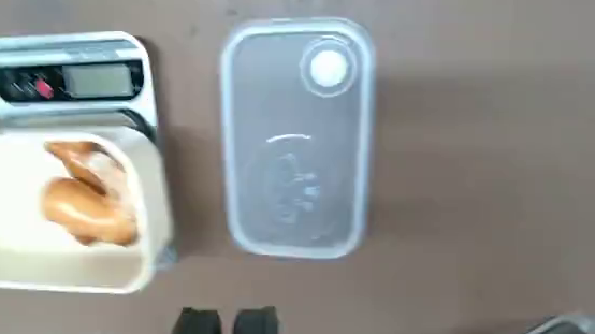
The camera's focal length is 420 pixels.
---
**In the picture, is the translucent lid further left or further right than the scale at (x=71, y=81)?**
right

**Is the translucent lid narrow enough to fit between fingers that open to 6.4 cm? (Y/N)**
N

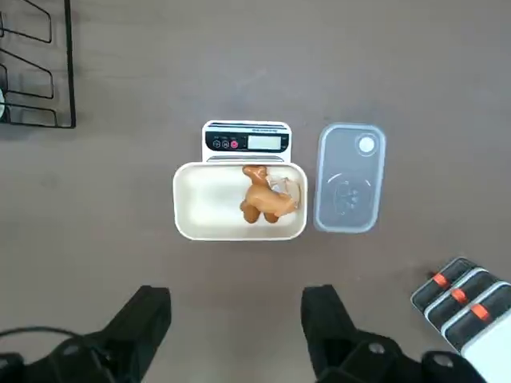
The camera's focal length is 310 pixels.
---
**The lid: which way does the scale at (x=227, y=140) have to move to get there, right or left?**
right

